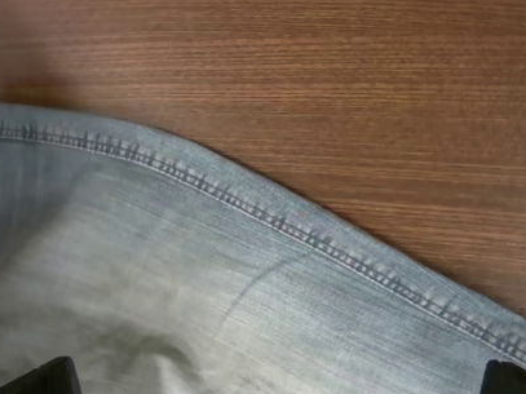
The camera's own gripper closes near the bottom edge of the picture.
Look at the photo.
The denim shorts located at (91, 244) within 410 mm of the fingers' ends? (Y/N) Y.
